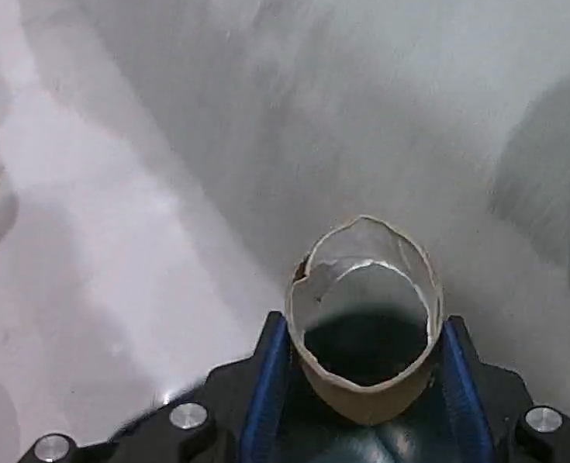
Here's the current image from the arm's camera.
How much is the distance from the surface at 95,199 to the surface at 454,243? No need to be exact. Tell me briefly.
The 3D distance between the surface at 95,199 and the surface at 454,243 comes to 53cm.
Does the surface at 95,199 lie farther from the camera than the surface at 488,195? Reply YES or NO.
YES.
What distance separates the surface at 458,205 from the surface at 160,247? No need to be exact. Tell me briefly.
Taking depth into account, the surface at 458,205 and the surface at 160,247 are 46cm apart.
Give me the range from the camera to the surface at 309,60. No need to be exact. Tell me briefly.
The z-distance from the camera to the surface at 309,60 is 22cm.
is the surface at 458,205 behind the surface at 160,247 depth-wise
Reply YES or NO.
NO.
Can you measure the surface at 309,60 to the surface at 488,195? No need to be exact. Tell me briefly.
From the surface at 309,60 to the surface at 488,195 it is 11cm.
